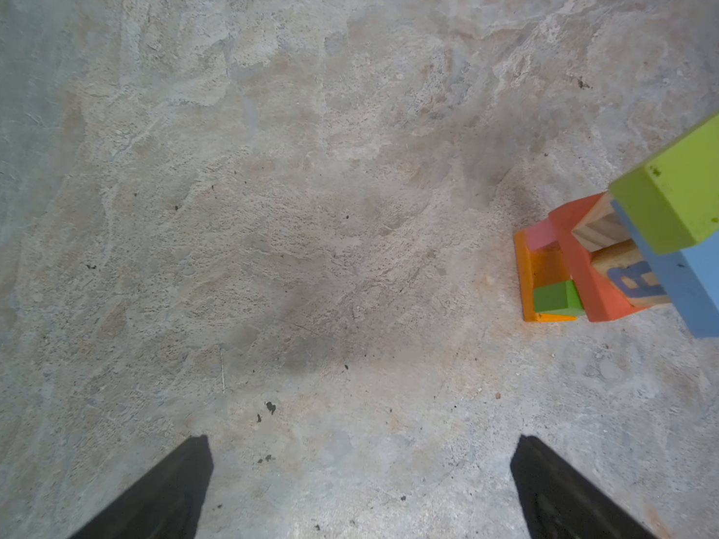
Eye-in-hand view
Alignment to the blue block located at x=714, y=284, two components please: lateral and vertical. (in cm) Roughly is fine.

13 centimetres right / 3 centimetres up

If the hand keeps moving straight where it points, how far until the fingertips are level with the blue block located at x=714, y=284 (cm)? Roughly is fine.

roughly 4 centimetres

